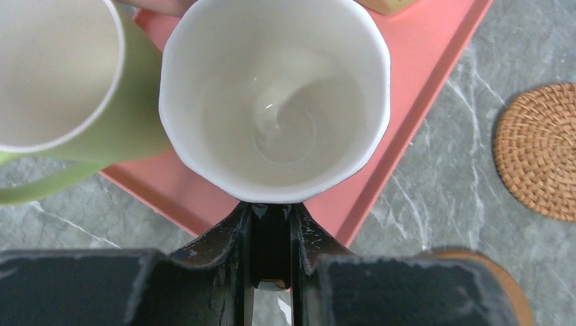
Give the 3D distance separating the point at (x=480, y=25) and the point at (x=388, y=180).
136 millimetres

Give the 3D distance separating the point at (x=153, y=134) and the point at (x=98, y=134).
46 millimetres

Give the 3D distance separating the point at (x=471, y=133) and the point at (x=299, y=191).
172 millimetres

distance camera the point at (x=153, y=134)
171 millimetres

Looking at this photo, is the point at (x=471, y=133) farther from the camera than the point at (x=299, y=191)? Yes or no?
Yes

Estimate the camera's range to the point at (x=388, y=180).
211 millimetres

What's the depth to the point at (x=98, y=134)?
125 millimetres

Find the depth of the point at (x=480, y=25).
217 millimetres

